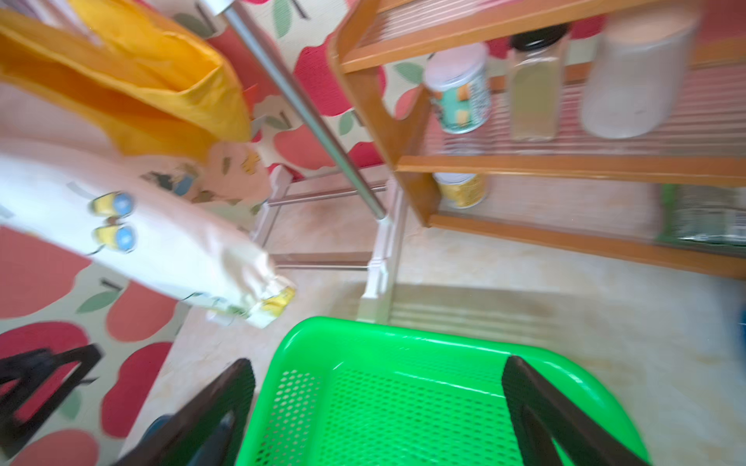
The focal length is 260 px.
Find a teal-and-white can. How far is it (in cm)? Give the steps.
Position in the image: (457, 81)
Edge pixels: (429, 90), (489, 87)
Span in the image = √((489 - 429)² + (90 - 87)²) = 60 px
True span ≈ 6.4 cm
Depth = focal length × true span / span in the image = 260 × 6.4 / 60 = 27.7 cm
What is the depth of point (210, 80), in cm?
28.1
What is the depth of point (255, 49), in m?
0.237
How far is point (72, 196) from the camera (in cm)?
18.0
